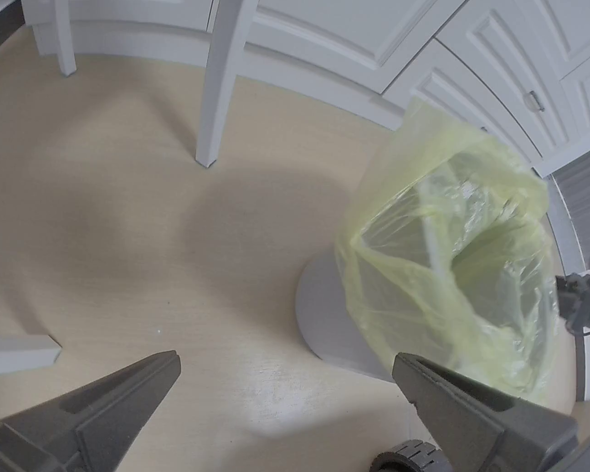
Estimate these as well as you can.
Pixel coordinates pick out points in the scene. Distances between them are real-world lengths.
| range the spot at (233, 127) to the spot at (232, 46) | 22 centimeters |
| the spot at (232, 46) camera distance | 18 centimeters |
| the spot at (98, 171)/the spot at (275, 105) farther from lens | the spot at (275, 105) |
| estimated 3D distance, the spot at (302, 458) to the spot at (98, 171) | 48 centimeters |
| range to the spot at (207, 283) | 28 centimeters |
| the spot at (113, 170) range from camera | 27 centimeters |
| the spot at (302, 458)/the spot at (233, 127) closer to camera | the spot at (302, 458) |
